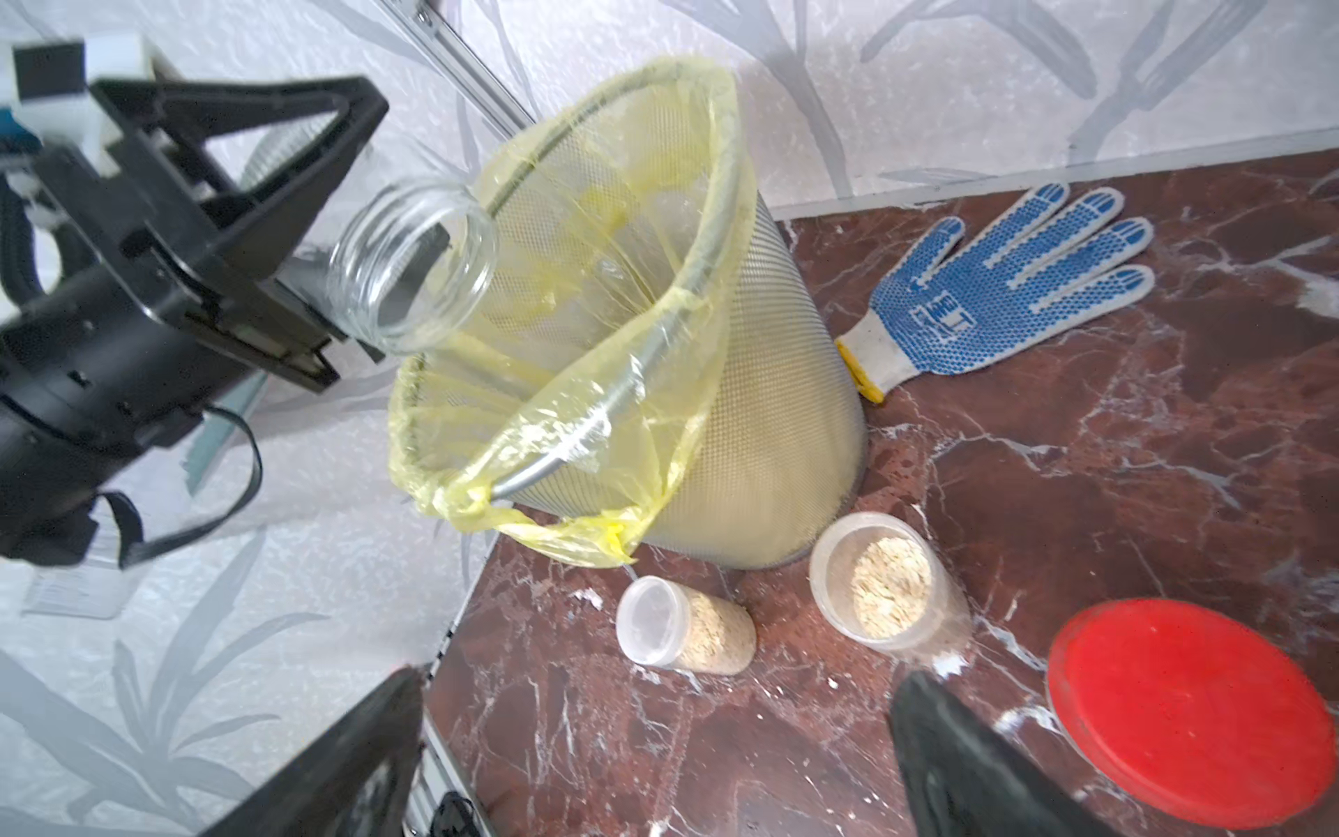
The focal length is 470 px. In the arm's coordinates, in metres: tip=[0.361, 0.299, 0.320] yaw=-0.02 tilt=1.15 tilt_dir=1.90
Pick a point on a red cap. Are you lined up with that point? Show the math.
Red cap: at (1189, 711)
Spot straight below the gripper: (950, 728)
Offset right in the picture ≈ 0.098 m
Offset up in the picture ≈ 0.001 m
Picture right, in the arm's axes = (cos(yaw), sin(yaw)) = (cos(-0.02), sin(-0.02)) = (1.000, -0.020)
Picture up, in the arm's axes = (-sin(yaw), cos(yaw)) = (0.020, 1.000)
Move = offset right × picture right + offset up × picture up = 0.098 × (1.000, -0.020) + 0.001 × (0.020, 1.000) = (0.098, -0.001) m
New position = tip + move = (0.361, 0.299) + (0.098, -0.001) = (0.459, 0.298) m
Distance to move = √(0.098² + (-0.001)²) = 0.098 m
Lined up (within 0.02 m)? 0.098 ≥ 0.02, so no
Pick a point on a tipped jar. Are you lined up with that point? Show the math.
Tipped jar: at (413, 268)
Spot straight below the gripper: (950, 728)
Offset right in the picture ≈ -0.098 m
Offset up in the picture ≈ 0.148 m
Picture right, in the arm's axes = (cos(yaw), sin(yaw)) = (cos(-0.02), sin(-0.02)) = (1.000, -0.020)
Picture up, in the arm's axes = (-sin(yaw), cos(yaw)) = (0.020, 1.000)
Move = offset right × picture right + offset up × picture up = -0.098 × (1.000, -0.020) + 0.148 × (0.020, 1.000) = (-0.095, 0.150) m
New position = tip + move = (0.361, 0.299) + (-0.095, 0.150) = (0.266, 0.449) m
Distance to move = √((-0.095)² + 0.150²) = 0.178 m
Lined up (within 0.02 m)? 0.178 ≥ 0.02, so no
